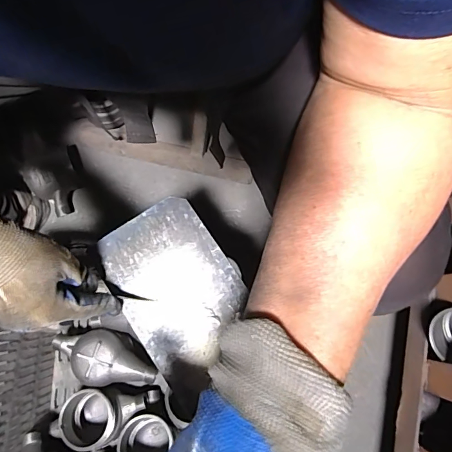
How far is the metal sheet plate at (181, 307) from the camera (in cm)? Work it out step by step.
Endpoints: (104, 236), (204, 385)
Physical size ≈ 18.6 cm
Size in pixels = √((204 - 104)² + (385 - 236)²) = 179 px
Focal length ≈ 390 px
Depth = focal length · physical size / size in pixels = 390 · 18.6 / 179 = 40.5 cm
